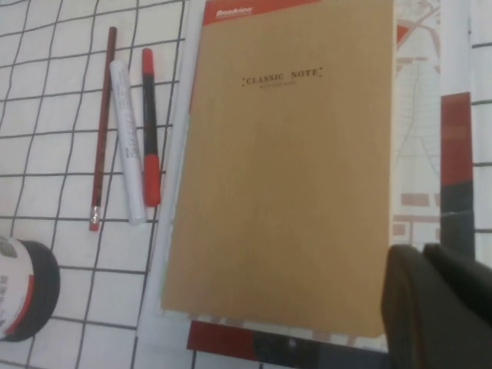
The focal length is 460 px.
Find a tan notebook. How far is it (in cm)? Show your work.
Position in the image: (280, 234)
Endpoints: (185, 153), (390, 168)
Size in pixels = √((390 - 185)² + (168 - 153)²) = 206 px
Physical size ≈ 13.9 cm
Depth = focal length × physical size / size in pixels = 460 × 13.9 / 206 = 31.0 cm
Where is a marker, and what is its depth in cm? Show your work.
Position in the image: (120, 78)
Endpoints: (118, 143), (137, 140)
Size in pixels = √((137 - 118)² + (143 - 140)²) = 19 px
Physical size ≈ 1.6 cm
Depth = focal length × physical size / size in pixels = 460 × 1.6 / 19 = 38.7 cm
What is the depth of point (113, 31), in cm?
42.6
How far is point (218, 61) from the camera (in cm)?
34.0
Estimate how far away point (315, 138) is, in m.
0.29
